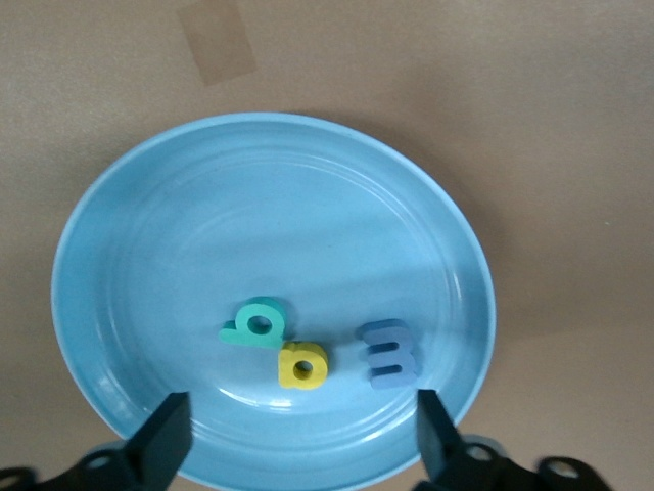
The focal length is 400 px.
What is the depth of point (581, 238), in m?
0.186
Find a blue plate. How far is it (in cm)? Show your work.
Pixel: (153, 257)
Opposite edges: (51, 302), (494, 302)
Span in the image = 494 - 51 = 443 px
Actual span ≈ 19.3 cm
Distance from the camera = focal length * actual span / span in the image = 400 * 19.3 / 443 = 17.4 cm
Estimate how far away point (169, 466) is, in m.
0.130
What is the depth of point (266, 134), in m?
0.157
